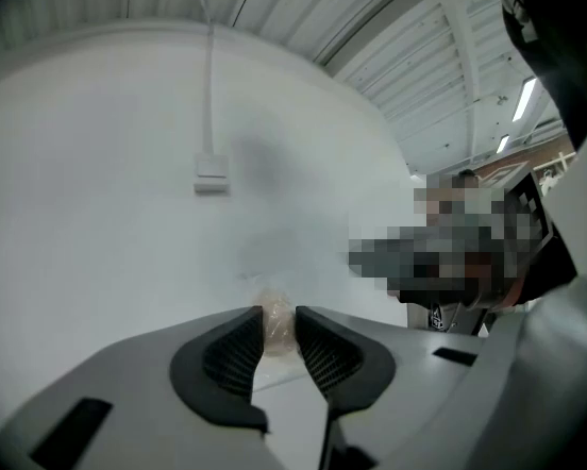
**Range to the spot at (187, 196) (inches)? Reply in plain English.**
Looks like 12.7in.

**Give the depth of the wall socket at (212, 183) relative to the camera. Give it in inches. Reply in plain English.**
About 12.9in from the camera.

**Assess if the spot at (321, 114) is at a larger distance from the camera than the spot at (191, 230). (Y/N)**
Y

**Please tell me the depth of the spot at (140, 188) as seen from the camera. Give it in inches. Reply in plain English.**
Around 10.2in.

